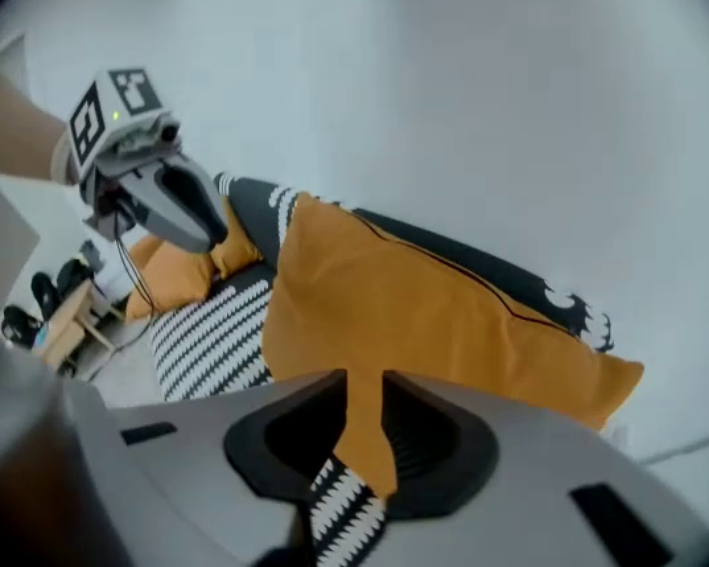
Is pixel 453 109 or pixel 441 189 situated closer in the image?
pixel 453 109

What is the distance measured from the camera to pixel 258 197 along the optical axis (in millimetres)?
583

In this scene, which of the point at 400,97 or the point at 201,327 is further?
the point at 201,327

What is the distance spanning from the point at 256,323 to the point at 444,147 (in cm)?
60.9

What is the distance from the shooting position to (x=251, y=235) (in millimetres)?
739

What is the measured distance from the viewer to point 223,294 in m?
0.658

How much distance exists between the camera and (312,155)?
0.393m

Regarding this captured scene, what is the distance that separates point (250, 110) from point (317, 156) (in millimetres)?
347

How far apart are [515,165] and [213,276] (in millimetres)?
902

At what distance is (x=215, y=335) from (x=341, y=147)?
606mm

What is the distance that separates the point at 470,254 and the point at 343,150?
289 mm

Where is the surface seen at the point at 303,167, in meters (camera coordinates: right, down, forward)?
(-0.126, -0.278, 0.434)

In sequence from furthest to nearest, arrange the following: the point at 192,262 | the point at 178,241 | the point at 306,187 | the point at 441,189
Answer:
1. the point at 192,262
2. the point at 306,187
3. the point at 441,189
4. the point at 178,241

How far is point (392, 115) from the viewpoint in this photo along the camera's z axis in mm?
233

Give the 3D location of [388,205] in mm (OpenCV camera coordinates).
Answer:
(60, -137, 334)

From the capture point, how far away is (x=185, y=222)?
140 mm

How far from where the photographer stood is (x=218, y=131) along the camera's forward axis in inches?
25.70

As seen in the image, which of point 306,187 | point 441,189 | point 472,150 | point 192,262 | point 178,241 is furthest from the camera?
point 192,262

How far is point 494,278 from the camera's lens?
251 mm

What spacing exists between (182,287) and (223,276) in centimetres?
16.2

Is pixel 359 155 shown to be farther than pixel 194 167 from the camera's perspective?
Yes

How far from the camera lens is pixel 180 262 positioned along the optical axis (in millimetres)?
606

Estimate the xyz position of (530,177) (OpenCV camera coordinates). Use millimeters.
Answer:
(201, -121, 165)
